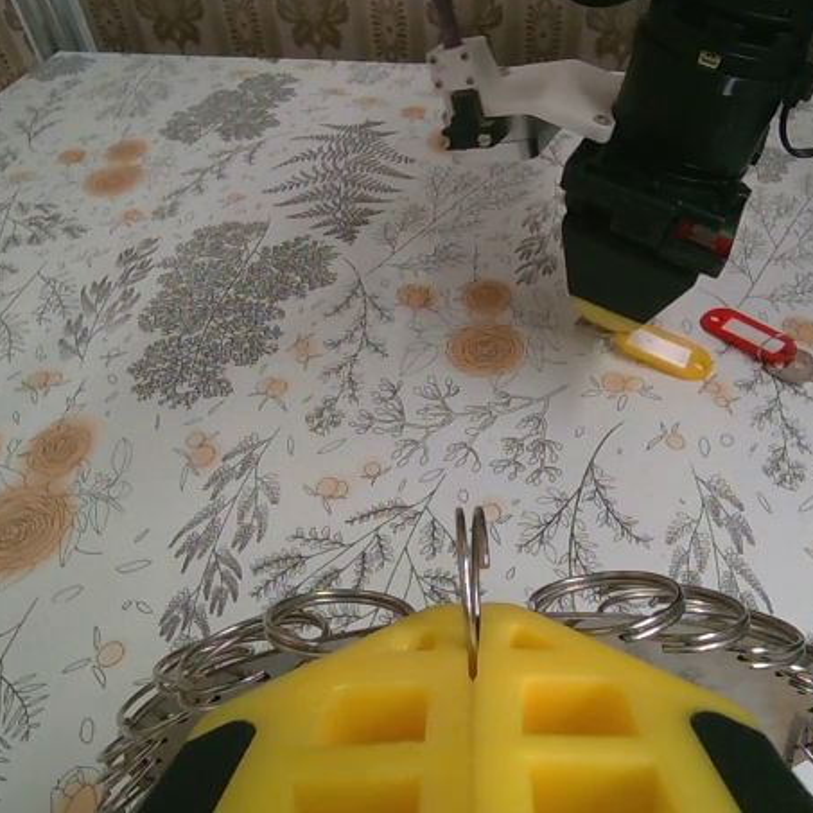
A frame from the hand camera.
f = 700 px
What advance is still needed to bring the fingertips level with the red-tagged key?
a. 0.120 m b. 0.261 m
b
left or right of the jaws: the red-tagged key
a. left b. right
b
